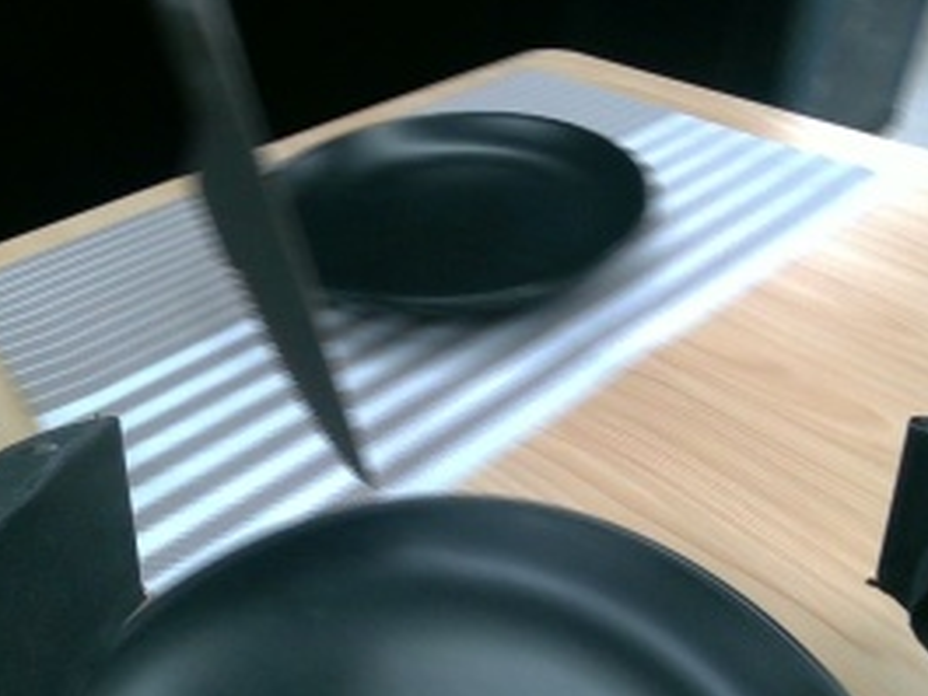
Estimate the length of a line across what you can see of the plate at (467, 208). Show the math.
Real size ≈ 18.3 cm
Edge pixels: (299, 213), (639, 213)
Size in pixels = 639 − 299 = 340 px
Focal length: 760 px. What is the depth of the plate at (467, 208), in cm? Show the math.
Depth = focal length × real size / size in pixels = 760 × 18.3 / 340 = 40.9 cm
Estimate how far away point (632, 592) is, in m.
0.208
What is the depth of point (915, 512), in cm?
7.9
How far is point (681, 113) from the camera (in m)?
0.523
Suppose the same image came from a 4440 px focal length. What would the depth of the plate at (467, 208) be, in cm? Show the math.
Depth = focal length × real size / size in pixels = 4440 × 18.3 / 340 = 239.0 cm
